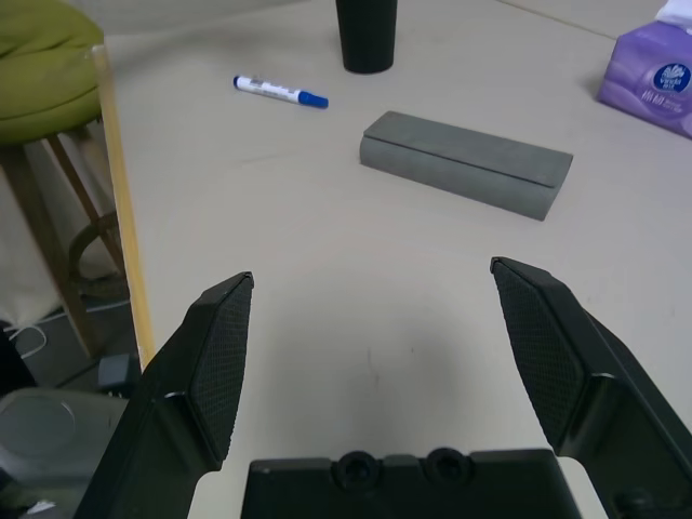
**Guess how far the point at x=48, y=135 is from the lens. In mm, please.**
739

**Let me check the distance from the green-cushioned stool at x=42, y=65 to the point at x=563, y=132. In mm, please.**
861

**Would you say the point at x=394, y=385 sits under 110 millimetres away from the camera?**
Nope

**Tell me the distance from the viewpoint to the green-cushioned stool at x=42, y=65. In mm, please.**
755

**I want to know how far the point at x=245, y=182 is from the camera. In mm, please.**
363

